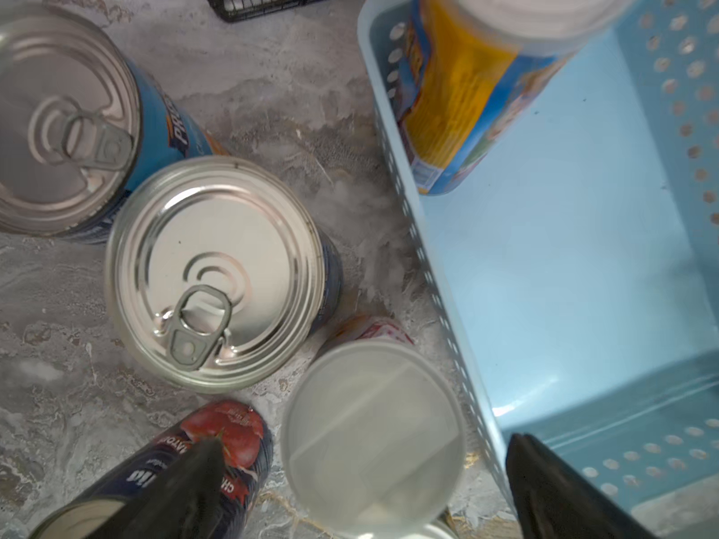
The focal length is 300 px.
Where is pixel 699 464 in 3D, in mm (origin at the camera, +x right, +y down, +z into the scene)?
(209, 112, 179)

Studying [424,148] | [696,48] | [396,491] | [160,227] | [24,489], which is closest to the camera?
[396,491]

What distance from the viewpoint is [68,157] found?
12.5 centimetres

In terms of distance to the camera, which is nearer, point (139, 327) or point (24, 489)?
point (139, 327)

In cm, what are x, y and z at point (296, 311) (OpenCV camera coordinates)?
(-2.4, 1.6, 11.8)

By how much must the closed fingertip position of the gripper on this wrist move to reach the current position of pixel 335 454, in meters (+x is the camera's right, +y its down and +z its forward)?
(-0.010, 0.006, 0.007)

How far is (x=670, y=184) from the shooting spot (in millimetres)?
216

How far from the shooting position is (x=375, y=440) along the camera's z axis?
0.101 m

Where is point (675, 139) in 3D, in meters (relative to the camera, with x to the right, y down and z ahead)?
(0.218, -0.084, 0.206)

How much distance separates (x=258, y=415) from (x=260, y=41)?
0.264 m

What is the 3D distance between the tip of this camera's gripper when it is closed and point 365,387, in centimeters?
1.7

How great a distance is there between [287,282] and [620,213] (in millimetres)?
247

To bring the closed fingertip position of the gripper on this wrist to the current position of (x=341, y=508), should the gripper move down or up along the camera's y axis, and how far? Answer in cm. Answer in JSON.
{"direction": "down", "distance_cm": 2.3}

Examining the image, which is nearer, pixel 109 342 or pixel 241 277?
pixel 241 277

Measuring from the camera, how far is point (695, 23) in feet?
0.592

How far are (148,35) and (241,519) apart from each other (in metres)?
0.318

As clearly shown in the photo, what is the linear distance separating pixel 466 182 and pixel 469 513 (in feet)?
0.755

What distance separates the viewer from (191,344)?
12.0cm

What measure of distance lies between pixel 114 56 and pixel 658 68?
316 millimetres

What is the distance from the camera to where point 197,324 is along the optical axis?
122 millimetres

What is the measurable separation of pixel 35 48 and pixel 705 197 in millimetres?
369

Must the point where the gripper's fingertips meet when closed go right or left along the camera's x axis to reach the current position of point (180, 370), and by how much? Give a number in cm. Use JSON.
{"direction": "left", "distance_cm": 7.2}

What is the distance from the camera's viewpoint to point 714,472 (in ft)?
0.565

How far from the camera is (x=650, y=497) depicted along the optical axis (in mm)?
169

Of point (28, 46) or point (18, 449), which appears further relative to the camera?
point (18, 449)

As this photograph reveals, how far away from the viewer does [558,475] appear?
6.6 cm

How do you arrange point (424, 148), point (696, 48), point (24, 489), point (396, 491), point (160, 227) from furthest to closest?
point (24, 489) → point (696, 48) → point (424, 148) → point (160, 227) → point (396, 491)
